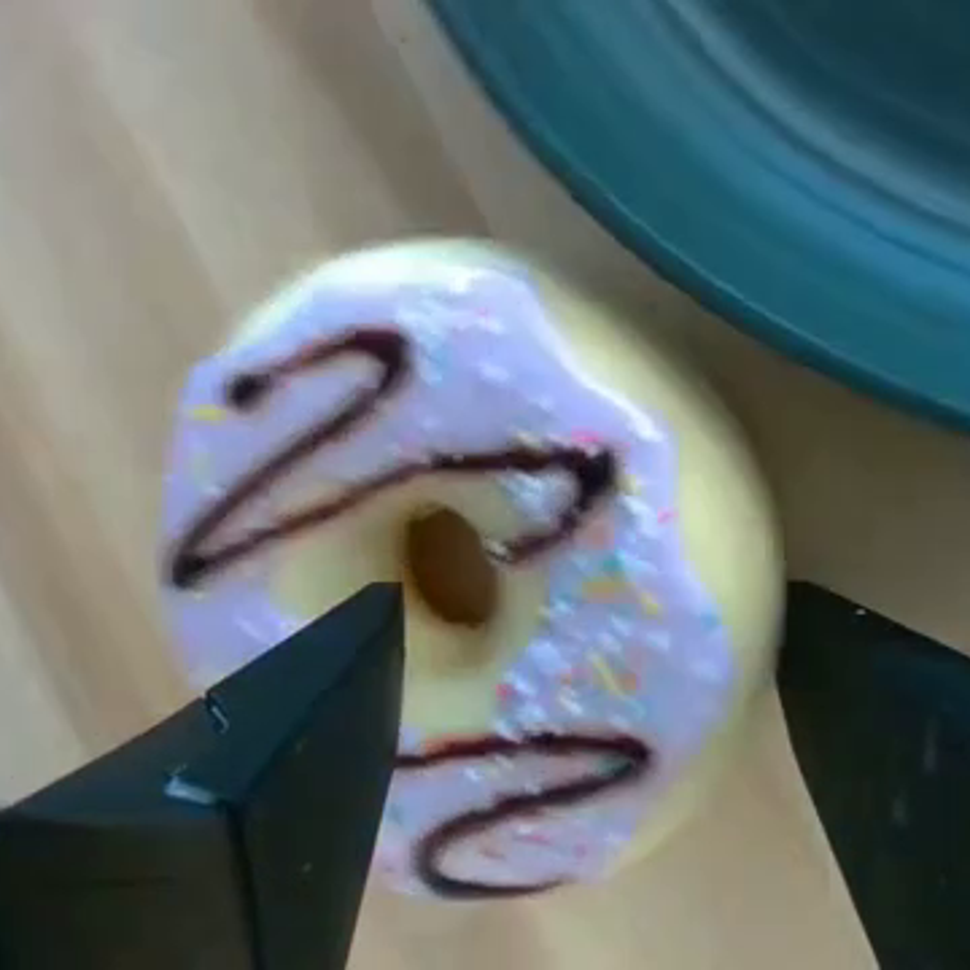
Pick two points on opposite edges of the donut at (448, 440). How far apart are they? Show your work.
Actual size ≈ 7.5 cm
Opposite edges: (244, 324), (700, 793)
Apparent size = √((700 - 244)² + (793 - 324)²) = 654 px
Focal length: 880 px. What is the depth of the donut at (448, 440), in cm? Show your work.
Depth = focal length · actual size / apparent size = 880 · 7.5 / 654 = 10.1 cm
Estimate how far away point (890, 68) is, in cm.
8.8
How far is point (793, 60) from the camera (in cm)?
9.0
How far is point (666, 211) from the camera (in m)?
0.09
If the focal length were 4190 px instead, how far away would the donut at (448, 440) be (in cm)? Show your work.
Depth = focal length · actual size / apparent size = 4190 · 7.5 / 654 = 48.1 cm
